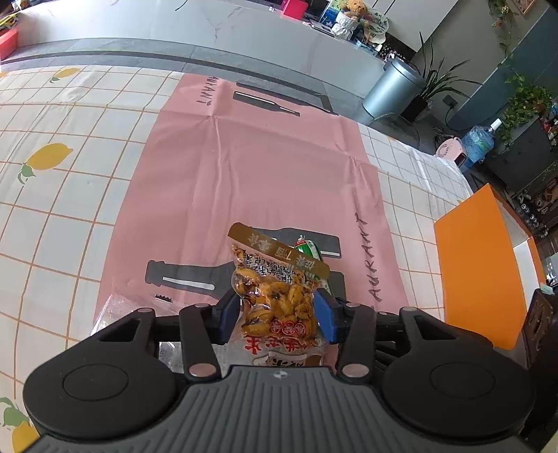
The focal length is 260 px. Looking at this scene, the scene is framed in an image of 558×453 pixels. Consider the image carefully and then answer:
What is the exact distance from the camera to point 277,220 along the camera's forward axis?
245 millimetres

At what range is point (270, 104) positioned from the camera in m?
0.336

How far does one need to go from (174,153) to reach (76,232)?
0.122 m

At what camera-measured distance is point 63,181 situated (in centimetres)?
17.4

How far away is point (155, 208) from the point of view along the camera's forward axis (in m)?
0.202

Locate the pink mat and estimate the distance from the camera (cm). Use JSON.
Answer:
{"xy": [251, 167], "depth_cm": 26.4}

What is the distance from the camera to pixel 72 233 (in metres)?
0.161

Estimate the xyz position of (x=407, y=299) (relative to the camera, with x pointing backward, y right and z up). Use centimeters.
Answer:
(-26.1, 14.3, -7.4)

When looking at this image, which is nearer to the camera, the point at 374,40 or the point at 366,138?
the point at 366,138

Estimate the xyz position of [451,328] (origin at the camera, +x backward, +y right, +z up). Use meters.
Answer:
(-0.073, 0.061, -0.034)

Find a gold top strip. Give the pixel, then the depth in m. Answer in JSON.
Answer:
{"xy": [278, 250], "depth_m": 0.161}

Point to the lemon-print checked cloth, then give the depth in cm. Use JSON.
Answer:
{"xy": [63, 174], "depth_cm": 17.6}

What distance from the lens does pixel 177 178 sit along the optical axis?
0.224m

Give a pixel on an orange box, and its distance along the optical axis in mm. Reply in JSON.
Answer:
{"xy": [481, 265], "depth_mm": 247}

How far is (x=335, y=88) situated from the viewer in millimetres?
1424

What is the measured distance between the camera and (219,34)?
1083mm

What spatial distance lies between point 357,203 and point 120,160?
266mm

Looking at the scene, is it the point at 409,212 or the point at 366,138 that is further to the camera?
the point at 366,138

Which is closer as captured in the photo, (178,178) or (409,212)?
(178,178)

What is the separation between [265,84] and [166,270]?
1.227 m

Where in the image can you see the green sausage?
[307,246]

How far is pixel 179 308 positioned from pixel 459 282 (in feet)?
1.053
